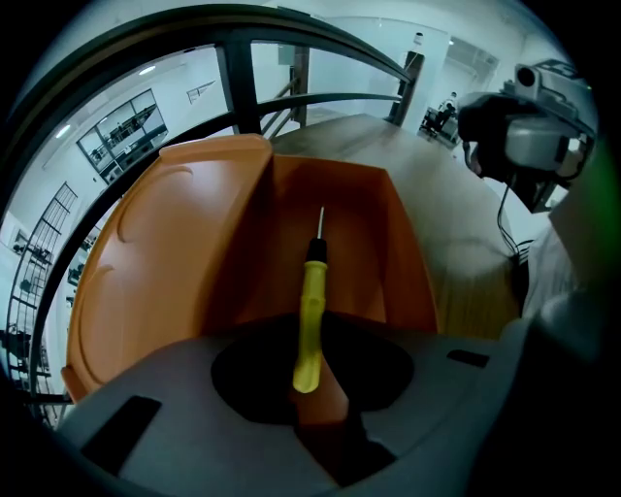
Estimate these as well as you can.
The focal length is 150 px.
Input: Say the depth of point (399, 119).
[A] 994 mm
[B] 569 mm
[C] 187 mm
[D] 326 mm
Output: [A]
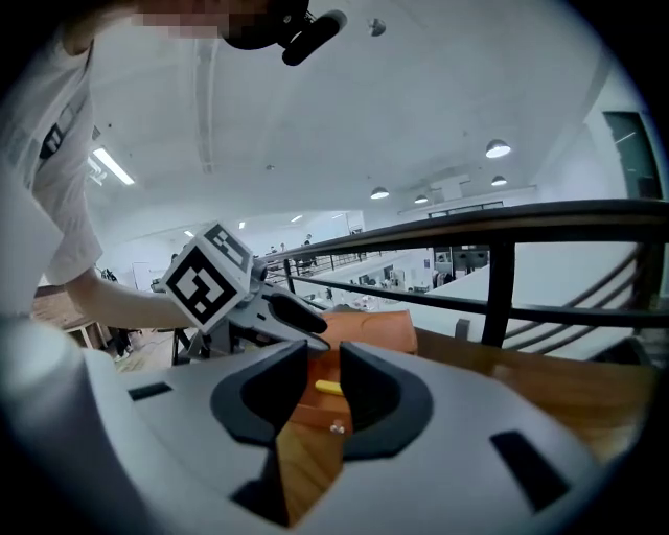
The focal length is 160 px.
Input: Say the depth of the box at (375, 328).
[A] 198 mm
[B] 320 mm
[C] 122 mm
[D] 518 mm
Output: [B]
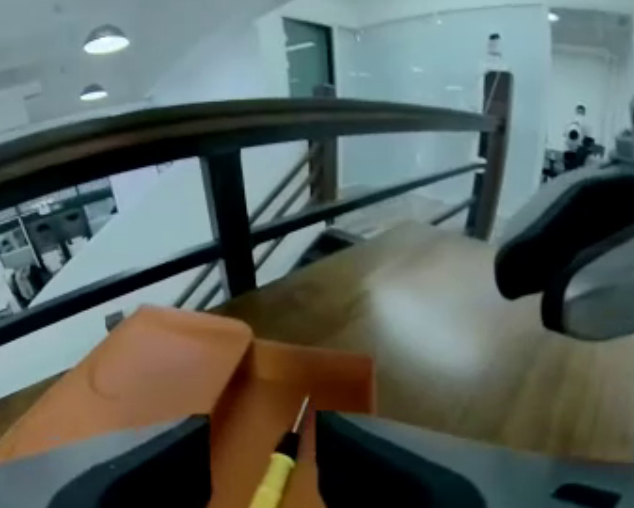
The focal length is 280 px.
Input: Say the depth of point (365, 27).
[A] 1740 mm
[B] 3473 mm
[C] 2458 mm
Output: [B]
